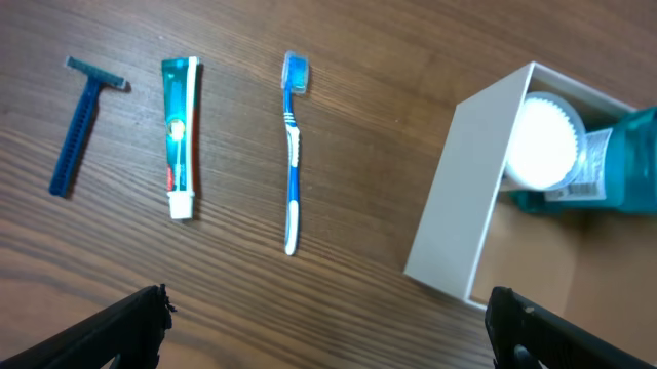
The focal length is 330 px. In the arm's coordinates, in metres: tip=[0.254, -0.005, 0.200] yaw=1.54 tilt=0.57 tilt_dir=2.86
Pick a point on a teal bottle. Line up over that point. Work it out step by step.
Teal bottle: at (614, 186)
Where the gripper would land: (289, 245)
Gap right in the image ≈ 0.234 m
Gap up in the image ≈ 0.051 m
Image right, in the arm's axes = (cos(yaw), sin(yaw)) = (cos(1.54), sin(1.54)) = (0.031, 1.000)
Image up, in the arm's axes = (-sin(yaw), cos(yaw)) = (-1.000, 0.031)
Move = gap right × image right + gap up × image up = 0.234 × (0.031, 1.000) + 0.051 × (-1.000, 0.031) = (-0.044, 0.236) m
Target = tip + move = (0.254, -0.005) + (-0.044, 0.236) = (0.210, 0.231) m
Length of the move = √((-0.044)² + 0.236²) = 0.240 m
Lined up before moving (within 0.02 m)? 0.240 ≥ 0.02, so no
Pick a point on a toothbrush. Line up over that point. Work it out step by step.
Toothbrush: at (295, 66)
Where the gripper would land: (289, 245)
Gap right in the image ≈ 0.001 m
Gap up in the image ≈ 0.165 m
Image right, in the arm's axes = (cos(yaw), sin(yaw)) = (cos(1.54), sin(1.54)) = (0.031, 1.000)
Image up, in the arm's axes = (-sin(yaw), cos(yaw)) = (-1.000, 0.031)
Move = gap right × image right + gap up × image up = 0.001 × (0.031, 1.000) + 0.165 × (-1.000, 0.031) = (-0.165, 0.006) m
Target = tip + move = (0.254, -0.005) + (-0.165, 0.006) = (0.089, 0.001) m
Length of the move = √((-0.165)² + 0.006²) = 0.165 m
Lined up before moving (within 0.02 m)? 0.165 ≥ 0.02, so no
